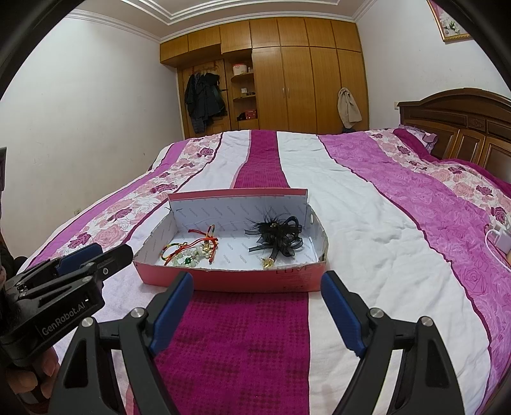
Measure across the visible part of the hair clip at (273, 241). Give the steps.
Real size ≈ 6.9 cm
Edge pixels: (273, 217), (274, 259)
Size in the image = √((274 − 273)² + (259 − 217)²) = 42 px
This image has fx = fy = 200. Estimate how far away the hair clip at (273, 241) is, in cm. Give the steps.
Depth = focal length × real size / size in the image = 200 × 6.9 / 42 = 32.9 cm
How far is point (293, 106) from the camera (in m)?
2.235
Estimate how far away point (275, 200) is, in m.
0.345
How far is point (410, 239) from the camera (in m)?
0.290
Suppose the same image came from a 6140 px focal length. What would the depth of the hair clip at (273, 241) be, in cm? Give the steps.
Depth = focal length × real size / size in the image = 6140 × 6.9 / 42 = 1008.7 cm
